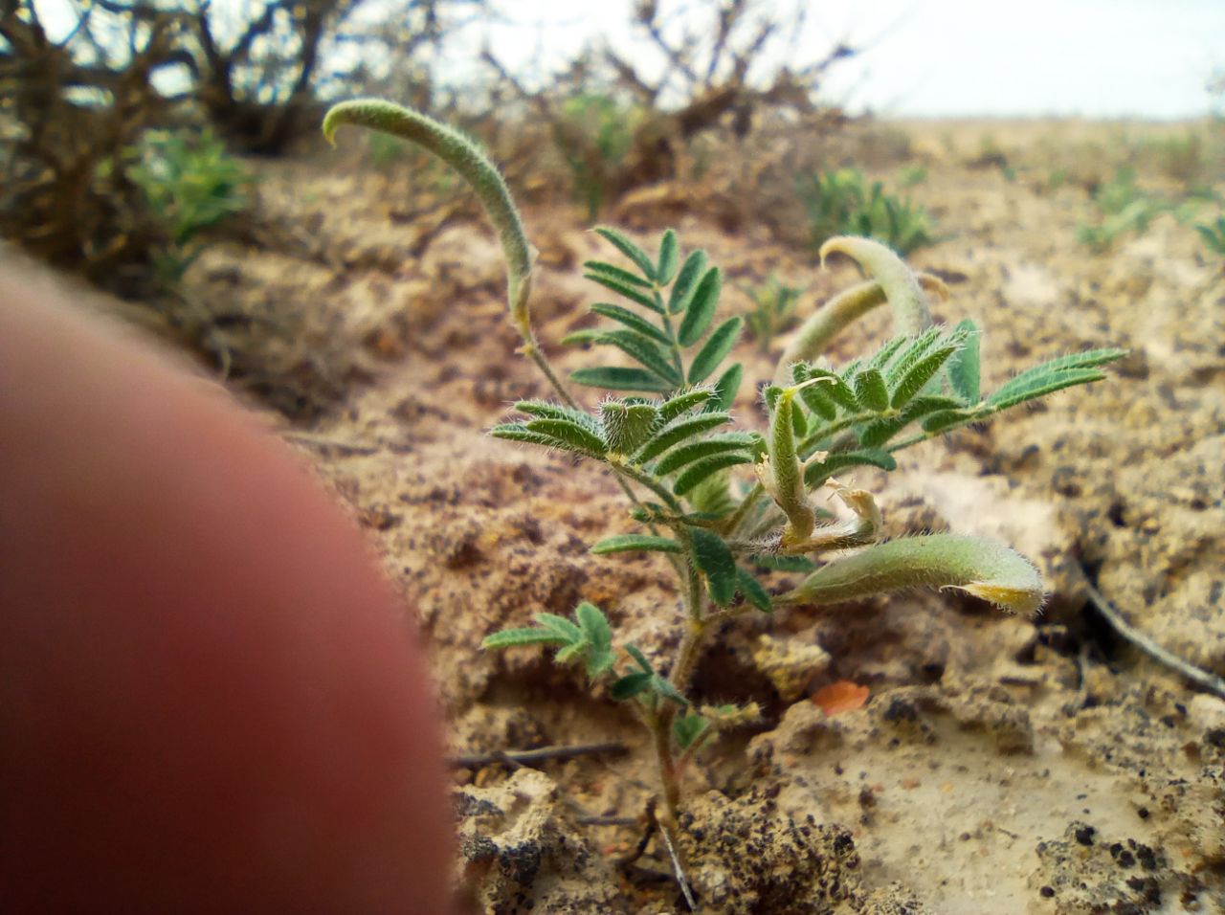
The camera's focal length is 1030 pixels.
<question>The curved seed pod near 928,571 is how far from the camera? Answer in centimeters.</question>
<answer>7.5 cm.</answer>
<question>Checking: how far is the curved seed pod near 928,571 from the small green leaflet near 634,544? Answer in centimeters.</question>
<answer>2.3 cm.</answer>
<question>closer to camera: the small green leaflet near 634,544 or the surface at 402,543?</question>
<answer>The small green leaflet near 634,544.</answer>
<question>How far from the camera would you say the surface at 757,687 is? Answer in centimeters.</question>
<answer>10.9 cm.</answer>
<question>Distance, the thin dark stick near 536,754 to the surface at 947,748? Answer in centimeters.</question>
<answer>4.0 cm.</answer>
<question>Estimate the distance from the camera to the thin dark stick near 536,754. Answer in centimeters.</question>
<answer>10.2 cm.</answer>
